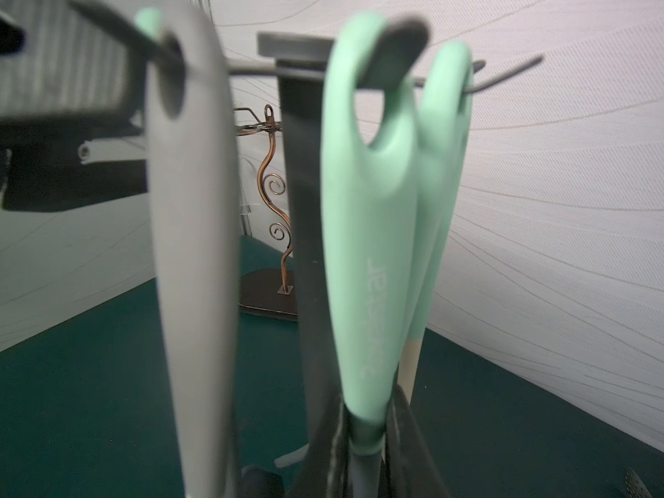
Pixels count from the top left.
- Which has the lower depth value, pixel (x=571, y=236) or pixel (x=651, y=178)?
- pixel (x=651, y=178)
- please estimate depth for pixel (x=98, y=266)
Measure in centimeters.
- about 61.4 cm
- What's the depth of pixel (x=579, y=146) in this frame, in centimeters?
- about 29.8 cm
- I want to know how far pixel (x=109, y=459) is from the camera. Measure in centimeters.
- about 38.2 cm
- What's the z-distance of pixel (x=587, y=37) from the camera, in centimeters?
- about 26.2 cm
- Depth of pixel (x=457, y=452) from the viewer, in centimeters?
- about 36.1 cm
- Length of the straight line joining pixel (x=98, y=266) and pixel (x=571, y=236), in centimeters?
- about 82.8 cm
